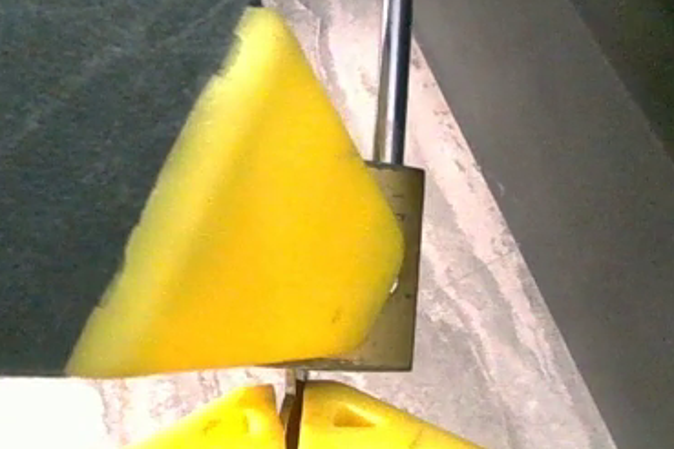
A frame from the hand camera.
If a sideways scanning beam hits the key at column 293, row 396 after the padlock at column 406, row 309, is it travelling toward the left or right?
left
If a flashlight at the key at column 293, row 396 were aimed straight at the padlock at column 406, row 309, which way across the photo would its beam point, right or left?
right
